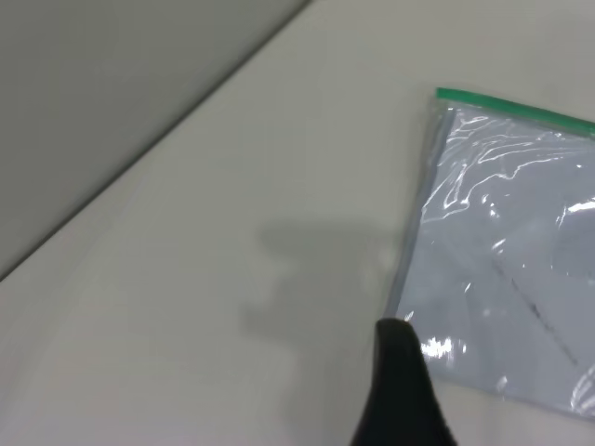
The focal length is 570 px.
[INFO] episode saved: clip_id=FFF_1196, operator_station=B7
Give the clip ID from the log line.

The clip ID is FFF_1196.

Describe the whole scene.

A clear plastic bag with a green top edge lies on a pale surface on the right side of the view, with shiny reflections across it. A dark, blurry gripper part rises from the bottom edge, and soft shadows fall on the surface. A dark diagonal line separates the surface from a grey area at the upper left.

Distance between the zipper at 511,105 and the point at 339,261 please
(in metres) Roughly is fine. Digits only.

0.20

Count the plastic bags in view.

There is one plastic bag in view.

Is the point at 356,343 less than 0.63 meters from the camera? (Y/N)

Y

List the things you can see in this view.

A clear plastic bag with a green strip along its top, a pale surface, a grey area at the upper left and a dark gripper part at the bottom edge.

